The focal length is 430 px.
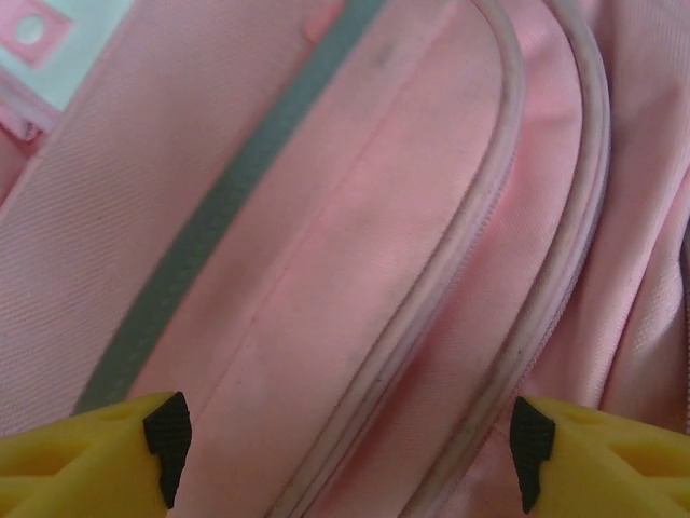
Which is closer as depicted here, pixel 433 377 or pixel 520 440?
pixel 520 440

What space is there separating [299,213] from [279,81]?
0.049 metres

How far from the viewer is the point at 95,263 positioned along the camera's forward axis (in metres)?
0.141

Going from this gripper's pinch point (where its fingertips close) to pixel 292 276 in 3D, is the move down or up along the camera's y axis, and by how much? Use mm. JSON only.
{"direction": "up", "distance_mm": 30}

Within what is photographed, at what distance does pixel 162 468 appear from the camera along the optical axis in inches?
3.25

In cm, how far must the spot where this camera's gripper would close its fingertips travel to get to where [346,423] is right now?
1.5

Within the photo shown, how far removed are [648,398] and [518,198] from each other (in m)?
0.057

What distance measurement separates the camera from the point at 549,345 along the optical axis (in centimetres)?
11.4

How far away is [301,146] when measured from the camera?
0.376 feet

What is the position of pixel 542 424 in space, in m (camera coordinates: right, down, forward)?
(0.038, 0.031, 0.081)

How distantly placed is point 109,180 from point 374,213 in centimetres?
9.6

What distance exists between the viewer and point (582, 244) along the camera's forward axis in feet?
0.367

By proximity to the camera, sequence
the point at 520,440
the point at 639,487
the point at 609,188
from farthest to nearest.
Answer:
the point at 609,188
the point at 520,440
the point at 639,487

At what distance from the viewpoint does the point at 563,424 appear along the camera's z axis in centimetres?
7.6

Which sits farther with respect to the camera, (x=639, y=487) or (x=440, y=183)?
(x=440, y=183)

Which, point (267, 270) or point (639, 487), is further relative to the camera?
point (267, 270)

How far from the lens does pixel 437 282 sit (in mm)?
106

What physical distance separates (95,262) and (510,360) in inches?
5.21

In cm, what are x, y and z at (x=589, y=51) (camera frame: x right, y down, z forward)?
(6.7, -5.7, 11.5)

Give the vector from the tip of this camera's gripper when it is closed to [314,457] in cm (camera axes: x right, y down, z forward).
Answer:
(-0.9, 1.5, 1.4)

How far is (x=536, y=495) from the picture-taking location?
84 mm

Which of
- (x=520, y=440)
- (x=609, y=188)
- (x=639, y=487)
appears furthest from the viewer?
(x=609, y=188)

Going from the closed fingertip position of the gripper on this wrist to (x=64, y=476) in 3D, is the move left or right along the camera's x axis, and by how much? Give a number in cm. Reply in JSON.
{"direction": "left", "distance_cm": 4.1}

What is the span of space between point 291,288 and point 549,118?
8.4 cm

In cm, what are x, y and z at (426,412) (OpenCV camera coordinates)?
(2.2, 4.0, 11.4)

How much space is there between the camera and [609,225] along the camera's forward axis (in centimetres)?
10.9
